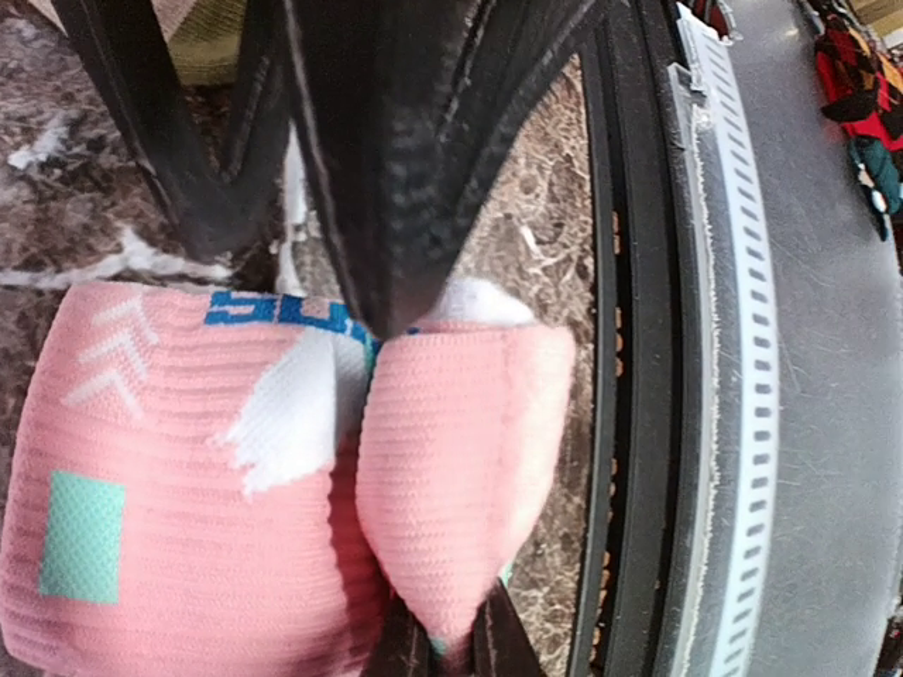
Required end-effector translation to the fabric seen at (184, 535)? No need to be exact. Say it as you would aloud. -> Left five centimetres, then up two centimetres, then back one centimetre.
